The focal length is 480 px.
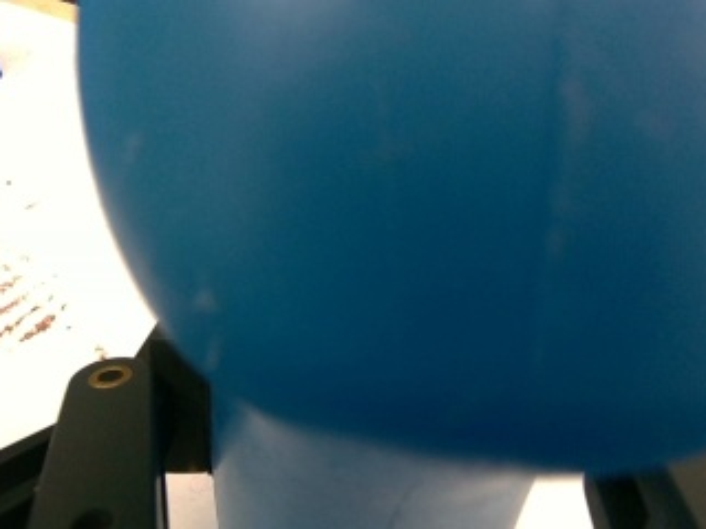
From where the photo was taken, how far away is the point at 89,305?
7.98 inches

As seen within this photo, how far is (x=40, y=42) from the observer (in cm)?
43.1

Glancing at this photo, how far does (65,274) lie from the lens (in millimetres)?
214

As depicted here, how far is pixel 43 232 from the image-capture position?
0.23 meters

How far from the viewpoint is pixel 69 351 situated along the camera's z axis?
7.24 inches

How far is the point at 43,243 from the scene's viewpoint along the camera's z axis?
229 mm

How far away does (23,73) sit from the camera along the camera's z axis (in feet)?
1.24

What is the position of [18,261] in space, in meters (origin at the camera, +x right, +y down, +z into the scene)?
(-0.163, -0.002, 0.218)

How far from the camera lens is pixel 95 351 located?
18.5cm

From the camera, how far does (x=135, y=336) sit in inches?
7.58

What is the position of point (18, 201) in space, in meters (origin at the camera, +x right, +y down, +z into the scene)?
(-0.188, -0.036, 0.252)
